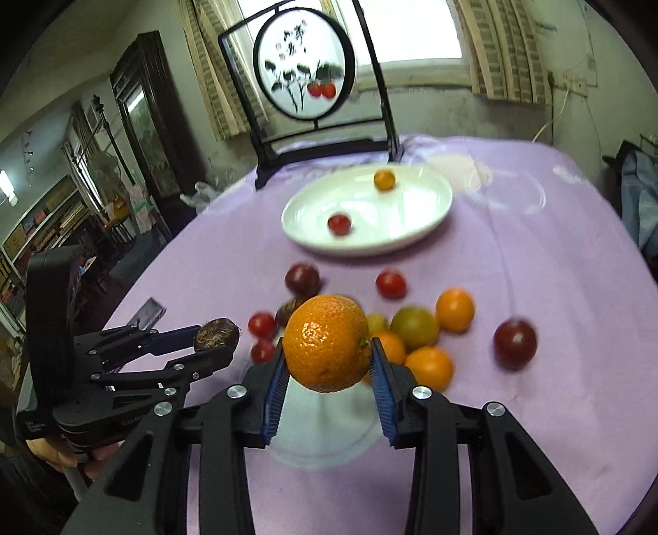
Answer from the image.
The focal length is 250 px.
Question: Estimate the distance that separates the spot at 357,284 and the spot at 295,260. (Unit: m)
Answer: roughly 0.104 m

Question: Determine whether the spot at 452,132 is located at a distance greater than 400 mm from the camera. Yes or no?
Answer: Yes

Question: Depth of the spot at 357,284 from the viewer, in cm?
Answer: Its depth is about 28.3 cm.

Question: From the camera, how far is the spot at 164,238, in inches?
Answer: About 69.2 in.

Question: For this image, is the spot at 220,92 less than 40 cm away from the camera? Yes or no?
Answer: No

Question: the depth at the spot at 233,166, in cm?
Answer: 146.3 cm or so.

